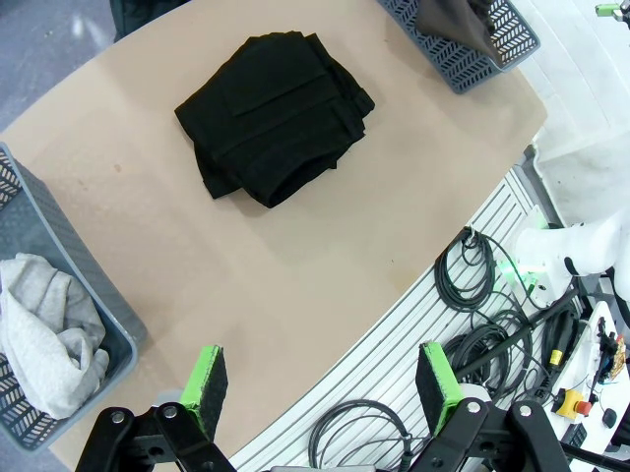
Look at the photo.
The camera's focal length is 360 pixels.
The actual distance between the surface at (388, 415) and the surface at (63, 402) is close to 592 mm.
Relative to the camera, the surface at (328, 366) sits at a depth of 486 mm.
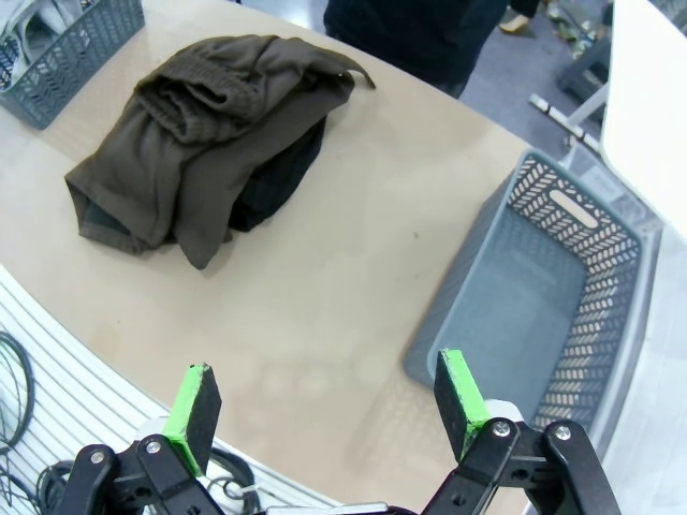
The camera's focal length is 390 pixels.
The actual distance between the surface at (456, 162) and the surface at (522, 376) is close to 316 mm.
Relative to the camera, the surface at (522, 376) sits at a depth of 469 mm.
